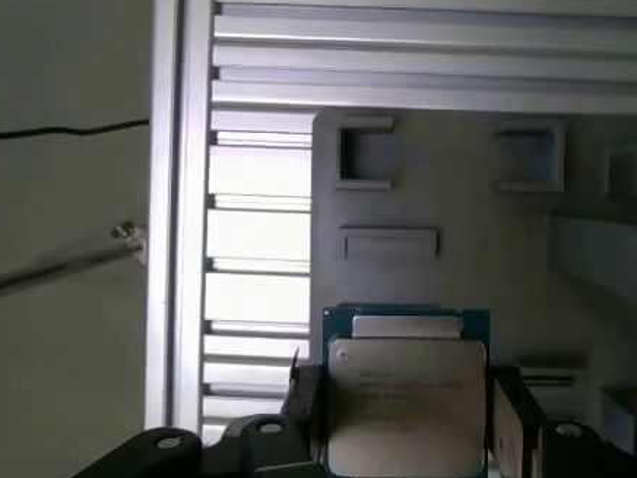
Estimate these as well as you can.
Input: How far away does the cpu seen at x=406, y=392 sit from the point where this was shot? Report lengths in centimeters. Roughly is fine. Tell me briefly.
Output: The z-distance from the camera to the cpu seen at x=406, y=392 is 16cm.
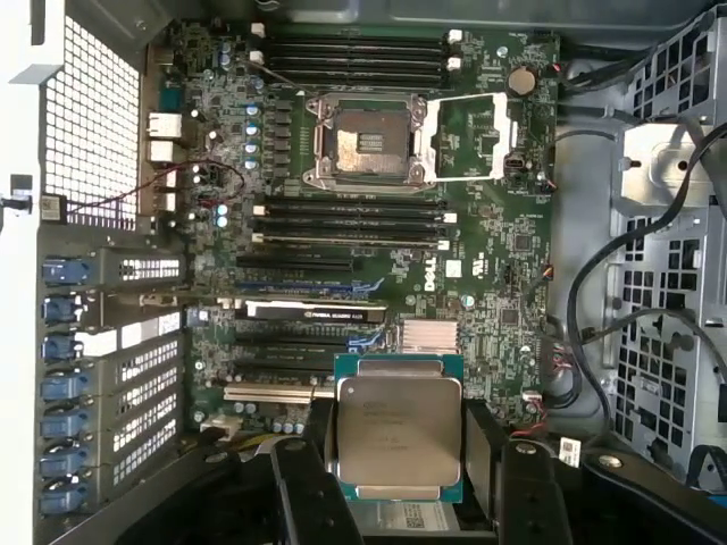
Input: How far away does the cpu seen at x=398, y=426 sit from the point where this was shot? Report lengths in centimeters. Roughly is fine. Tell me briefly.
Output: The z-distance from the camera to the cpu seen at x=398, y=426 is 15cm.
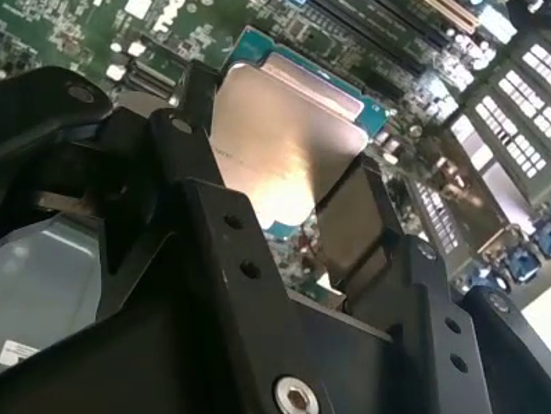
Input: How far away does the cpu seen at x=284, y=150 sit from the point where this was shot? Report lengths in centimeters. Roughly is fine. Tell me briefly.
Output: The z-distance from the camera to the cpu seen at x=284, y=150 is 15cm.
